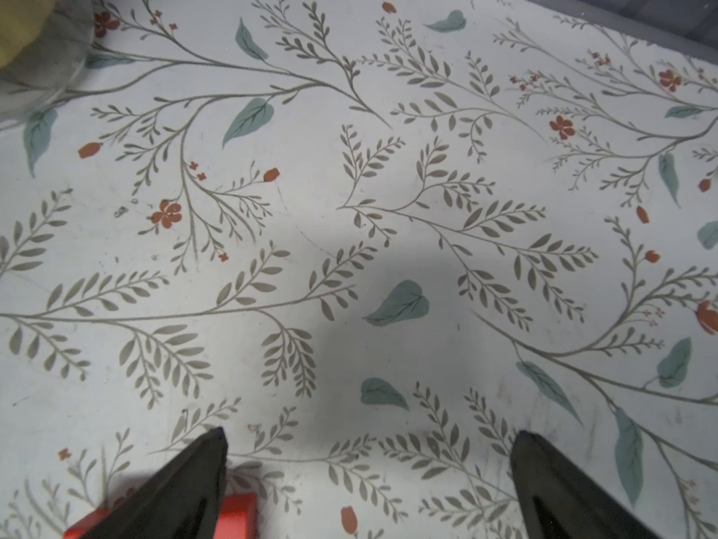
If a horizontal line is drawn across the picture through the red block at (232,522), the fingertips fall above it.
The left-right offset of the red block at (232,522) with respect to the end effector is 5 cm left.
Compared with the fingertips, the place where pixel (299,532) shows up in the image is lower.
